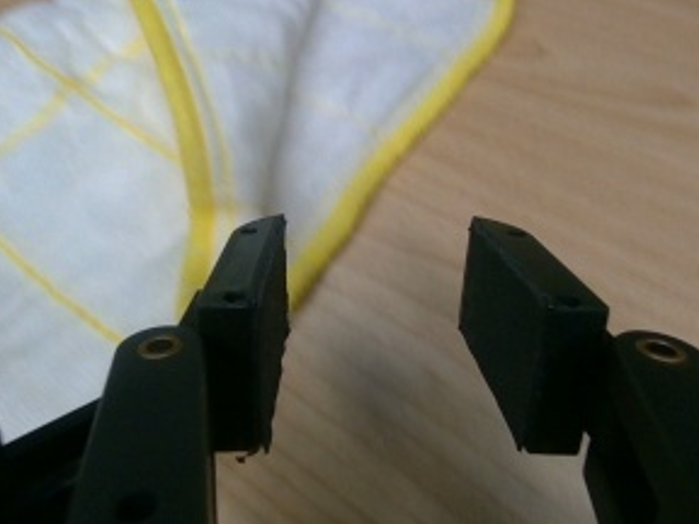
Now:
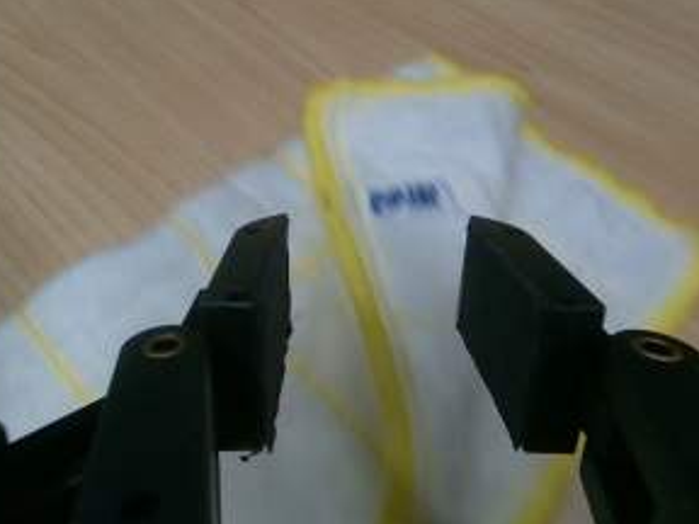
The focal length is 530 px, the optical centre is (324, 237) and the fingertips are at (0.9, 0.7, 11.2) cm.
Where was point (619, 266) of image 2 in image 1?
[429, 24]
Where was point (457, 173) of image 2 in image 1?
out of view
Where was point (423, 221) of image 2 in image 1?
out of view
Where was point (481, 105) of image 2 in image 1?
out of view
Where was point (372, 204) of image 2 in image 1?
out of view
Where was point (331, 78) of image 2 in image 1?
out of view
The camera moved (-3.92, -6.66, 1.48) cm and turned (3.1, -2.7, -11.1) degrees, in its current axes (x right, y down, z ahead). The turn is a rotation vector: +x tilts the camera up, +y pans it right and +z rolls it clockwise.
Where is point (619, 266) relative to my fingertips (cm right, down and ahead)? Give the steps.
Same point in image 1: (429, 24)
Lens distortion: small
Without the rotation = (429, 24) rotated by (-3.1, 2.7, 11.1) degrees = (489, 80)
Parallax in y = 80 - 266 = -186 px
Pixels from centre = 80 - 237 = -157 px
Depth = (focal length * move down - pixels from centre * move ahead) / parallax = (530 * (-6.66) - (-157) * 1.48) / (-186) = (-3529.8 - (-232.36)) / (-186) = -3297.44 / (-186) = 17.7 cm
Right of the camera: about 10.0 cm
Down from the camera: about 1.0 cm
Offset = (right, down, depth) - fingertips = (10.0, 1.0, 17.7) - (0.9, 0.7, 11.2) = (9.1, 0.3, 6.5) cm
Between the fingers? no
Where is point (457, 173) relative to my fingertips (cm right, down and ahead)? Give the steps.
Same point in image 1: out of view, so can't triangulate
Depth by eye: about 18.7 cm
Right of the camera = (x - centre x) * depth / focal length = (457 - 324) * 18.7 / 530 = 4.7 cm
Down from the camera = (y - centre y) * depth / focal length = (173 - 237) * 18.7 / 530 = -2.3 cm
Offset = (right, down, depth) - fingertips = (4.7, -2.3, 18.7) - (0.9, 0.7, 11.2) = (3.8, -3.0, 7.5) cm
Between the fingers? no
